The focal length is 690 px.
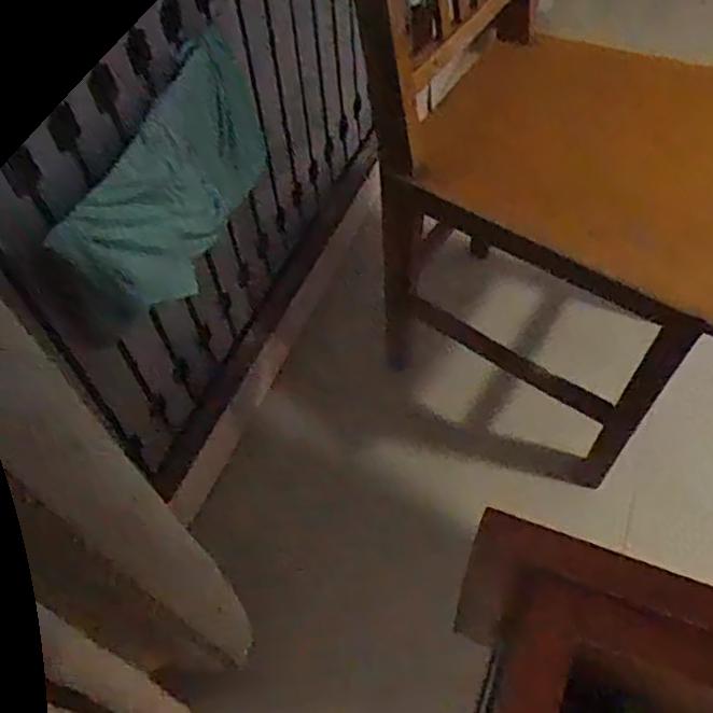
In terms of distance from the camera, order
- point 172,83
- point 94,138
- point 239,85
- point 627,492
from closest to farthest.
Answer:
point 94,138 → point 172,83 → point 239,85 → point 627,492

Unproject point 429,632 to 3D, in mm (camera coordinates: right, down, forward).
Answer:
(110, 417, 1040)

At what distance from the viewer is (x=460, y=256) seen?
1.158m

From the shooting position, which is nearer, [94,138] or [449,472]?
[94,138]

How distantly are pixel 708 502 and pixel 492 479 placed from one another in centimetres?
31.4

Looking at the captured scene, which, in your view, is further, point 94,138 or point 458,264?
point 458,264

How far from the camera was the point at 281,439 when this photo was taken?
3.603 ft

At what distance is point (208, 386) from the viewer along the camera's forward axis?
98.9cm

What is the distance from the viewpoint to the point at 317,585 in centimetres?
104.7

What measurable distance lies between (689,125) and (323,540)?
756 mm

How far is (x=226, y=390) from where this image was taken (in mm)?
1032

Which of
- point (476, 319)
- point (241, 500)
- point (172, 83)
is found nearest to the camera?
point (172, 83)

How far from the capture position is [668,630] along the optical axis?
0.256 meters

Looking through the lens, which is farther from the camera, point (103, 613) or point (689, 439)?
point (103, 613)

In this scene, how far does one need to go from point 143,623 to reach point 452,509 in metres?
0.473

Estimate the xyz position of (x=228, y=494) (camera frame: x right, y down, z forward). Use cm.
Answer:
(-18.9, 20.5, 101.9)

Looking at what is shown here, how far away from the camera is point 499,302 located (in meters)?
1.149

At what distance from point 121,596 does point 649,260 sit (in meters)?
0.748

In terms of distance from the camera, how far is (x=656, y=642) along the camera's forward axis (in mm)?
258

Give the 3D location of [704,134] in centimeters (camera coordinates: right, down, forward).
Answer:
(41.6, -26.6, 82.3)

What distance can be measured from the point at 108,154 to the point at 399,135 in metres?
0.758

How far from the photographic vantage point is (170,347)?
88.8cm

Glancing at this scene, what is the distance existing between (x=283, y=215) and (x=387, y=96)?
0.893 ft
